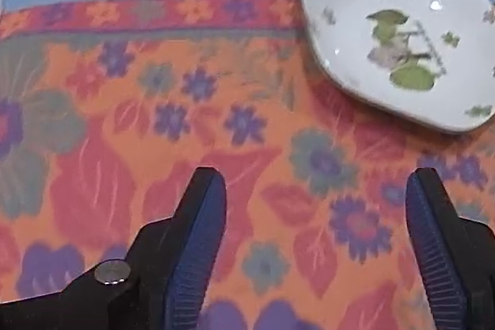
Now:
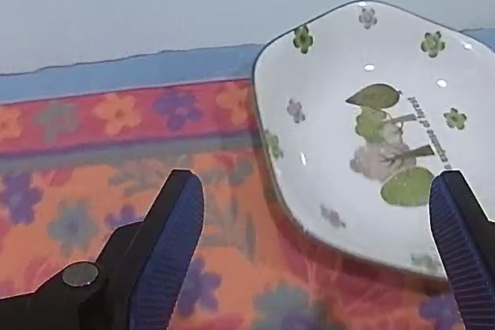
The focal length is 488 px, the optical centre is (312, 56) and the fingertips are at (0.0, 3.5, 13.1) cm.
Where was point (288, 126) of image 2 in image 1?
[322, 25]
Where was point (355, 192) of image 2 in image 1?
[370, 73]
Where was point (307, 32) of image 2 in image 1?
out of view
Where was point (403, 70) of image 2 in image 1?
[411, 0]
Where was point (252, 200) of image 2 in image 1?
[293, 71]
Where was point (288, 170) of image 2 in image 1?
[323, 48]
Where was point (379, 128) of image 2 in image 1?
[391, 37]
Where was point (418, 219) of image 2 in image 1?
[418, 99]
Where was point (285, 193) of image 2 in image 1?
[321, 58]
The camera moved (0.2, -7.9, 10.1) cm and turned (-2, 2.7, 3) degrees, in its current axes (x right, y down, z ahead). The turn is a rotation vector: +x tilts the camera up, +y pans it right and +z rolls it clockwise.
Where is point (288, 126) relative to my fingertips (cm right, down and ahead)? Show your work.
Same point in image 1: (322, 25)
Lens distortion: small
With the camera's turn undone = (322, 25) rotated by (2, -2.7, -3) degrees = (297, 8)
Disparity in y = 8 - 126 = -118 px
Pixels from centre = 8 - 56 = -48 px
Depth = (focal length * move down - pixels from centre * move ahead) / disparity = (488 * (-7.9) - (-48) * 10.1) / (-118) = (-3855.2 - (-484.8)) / (-118) = -3370.4 / (-118) = 28.6 cm
Right of the camera = (x - centre x) * depth / focal length = (288 - 312) * 28.6 / 488 = -1.4 cm
Down from the camera = (y - centre y) * depth / focal length = (126 - 56) * 28.6 / 488 = 4.1 cm
Offset = (right, down, depth) - fingertips = (-1.4, 4.1, 28.6) - (0.0, 3.5, 13.1) = (-1.4, 0.6, 15.5) cm
Between the fingers? no
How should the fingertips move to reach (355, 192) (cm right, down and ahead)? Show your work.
Same point in image 1: (370, 73)
Lens distortion: small
With the camera's turn undone = (370, 73) rotated by (2, -2.7, -3) degrees = (347, 53)
Disparity in y = 53 - 192 = -139 px
Pixels from centre = 53 - 56 = -3 px
Depth = (focal length * move down - pixels from centre * move ahead) / disparity = (488 * (-7.9) - (-3) * 10.1) / (-139) = (-3855.2 - (-30.3)) / (-139) = -3824.9 / (-139) = 27.5 cm
Right of the camera ≈ 2.5 cm
Down from the camera ≈ 7.9 cm
Offset = (right, down, depth) - fingertips = (2.5, 7.9, 27.5) - (0.0, 3.5, 13.1) = (2.5, 4.4, 14.4) cm
Between the fingers? no
